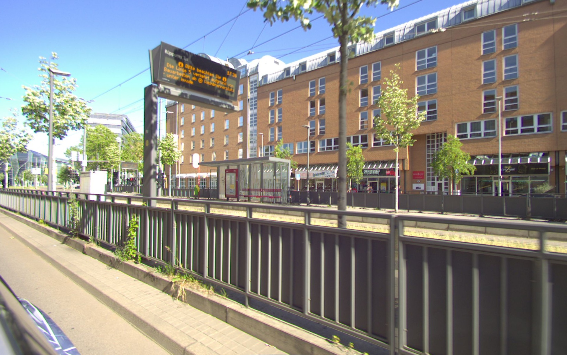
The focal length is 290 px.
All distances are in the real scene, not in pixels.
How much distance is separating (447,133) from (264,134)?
86.2 feet

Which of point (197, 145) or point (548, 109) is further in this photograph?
point (197, 145)

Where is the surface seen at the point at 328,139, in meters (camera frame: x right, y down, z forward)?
(6.63, -4.87, 39.57)

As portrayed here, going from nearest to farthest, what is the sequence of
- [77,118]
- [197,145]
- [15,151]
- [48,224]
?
[48,224], [77,118], [15,151], [197,145]

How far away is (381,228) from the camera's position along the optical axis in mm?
10011

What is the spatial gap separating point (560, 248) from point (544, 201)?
4.61m

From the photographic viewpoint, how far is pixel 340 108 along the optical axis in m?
3.04

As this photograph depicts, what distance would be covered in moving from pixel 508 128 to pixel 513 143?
146cm

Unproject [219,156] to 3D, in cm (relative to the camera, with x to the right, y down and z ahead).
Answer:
(-1123, -366, 5521)

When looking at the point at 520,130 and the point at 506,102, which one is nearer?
the point at 520,130

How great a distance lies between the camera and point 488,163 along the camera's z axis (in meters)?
27.9

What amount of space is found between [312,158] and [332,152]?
3176 mm

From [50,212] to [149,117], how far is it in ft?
19.0

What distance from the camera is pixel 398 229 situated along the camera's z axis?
31.5 feet

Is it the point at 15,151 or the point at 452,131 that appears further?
the point at 452,131

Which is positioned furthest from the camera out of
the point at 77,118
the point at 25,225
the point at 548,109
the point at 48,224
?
the point at 548,109

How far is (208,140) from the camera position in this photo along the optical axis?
57.8m

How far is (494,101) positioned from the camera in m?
29.1

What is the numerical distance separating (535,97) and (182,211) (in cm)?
3028

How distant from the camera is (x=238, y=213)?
51.0ft

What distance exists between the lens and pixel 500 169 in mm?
22849

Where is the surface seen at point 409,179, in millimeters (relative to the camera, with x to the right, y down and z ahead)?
(14613, 322, 32997)

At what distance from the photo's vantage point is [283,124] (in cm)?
4480
